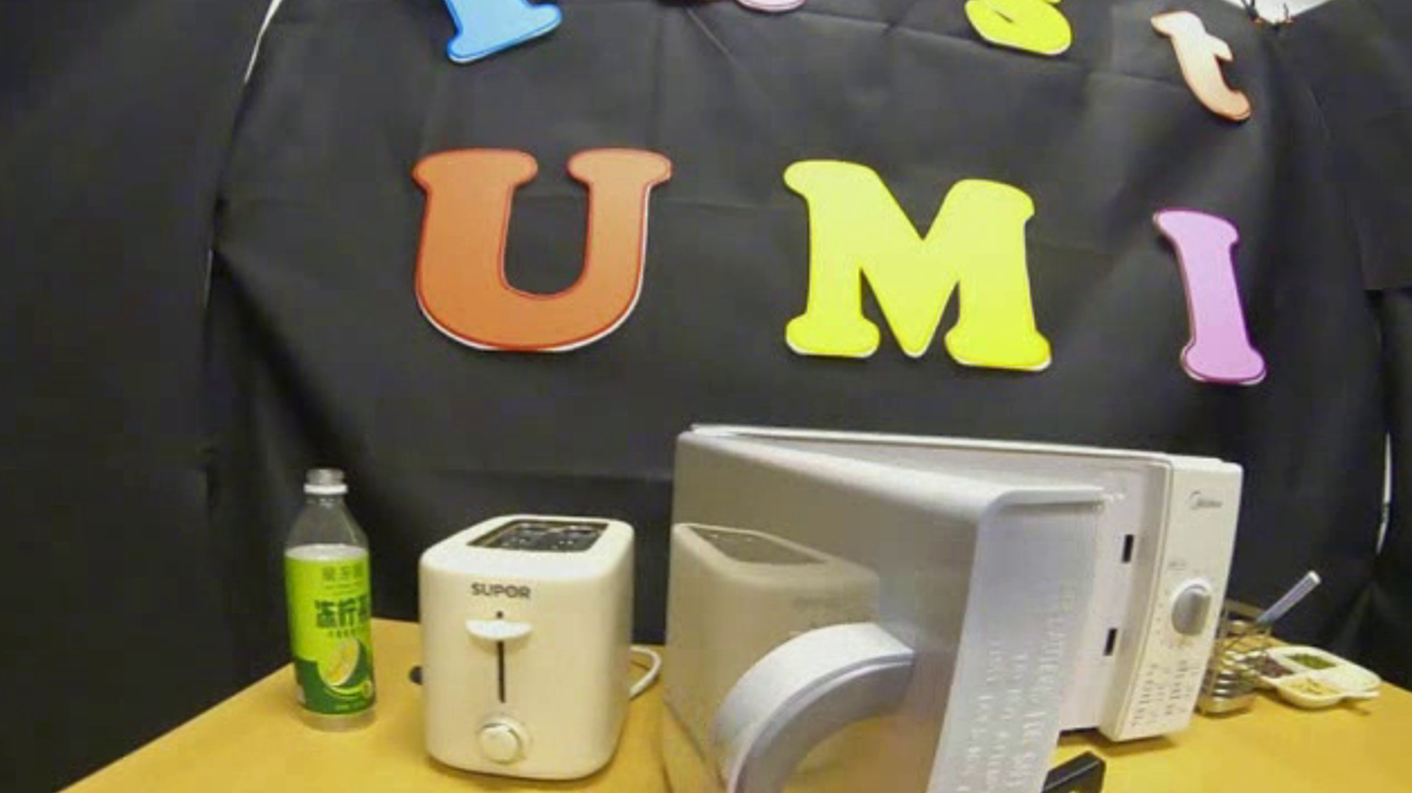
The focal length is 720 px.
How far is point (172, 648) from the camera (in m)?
0.669
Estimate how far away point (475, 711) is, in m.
0.394
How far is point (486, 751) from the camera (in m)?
0.393
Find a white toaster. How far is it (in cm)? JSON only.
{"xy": [529, 573], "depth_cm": 38.8}
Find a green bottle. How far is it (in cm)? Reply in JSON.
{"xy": [329, 558], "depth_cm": 43.2}
